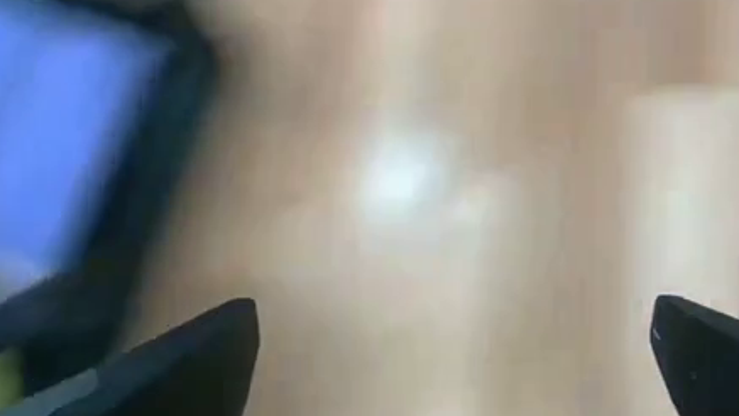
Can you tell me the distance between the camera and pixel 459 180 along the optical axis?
184 mm

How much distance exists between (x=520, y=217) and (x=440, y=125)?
41 mm

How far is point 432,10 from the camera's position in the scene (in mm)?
193

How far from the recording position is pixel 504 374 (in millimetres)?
174

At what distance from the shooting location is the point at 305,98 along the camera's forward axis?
0.621ft

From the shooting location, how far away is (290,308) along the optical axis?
0.179 m

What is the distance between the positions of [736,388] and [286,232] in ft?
0.442

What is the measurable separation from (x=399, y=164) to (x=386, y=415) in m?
0.082

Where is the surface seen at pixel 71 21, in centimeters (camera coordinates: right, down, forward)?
(-9.2, -5.8, 17.9)

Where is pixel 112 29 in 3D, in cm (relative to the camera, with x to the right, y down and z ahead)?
(-7.9, -5.5, 17.8)

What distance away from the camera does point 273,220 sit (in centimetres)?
18.3

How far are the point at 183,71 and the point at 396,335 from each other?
0.108 metres

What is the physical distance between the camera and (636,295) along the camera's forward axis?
176 mm

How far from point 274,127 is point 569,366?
12.6 cm

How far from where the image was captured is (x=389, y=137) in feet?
0.612

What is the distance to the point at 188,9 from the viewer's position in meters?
0.176

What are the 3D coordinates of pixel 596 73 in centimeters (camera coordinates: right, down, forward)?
(8.0, -4.7, 18.9)

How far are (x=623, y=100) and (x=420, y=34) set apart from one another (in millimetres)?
75
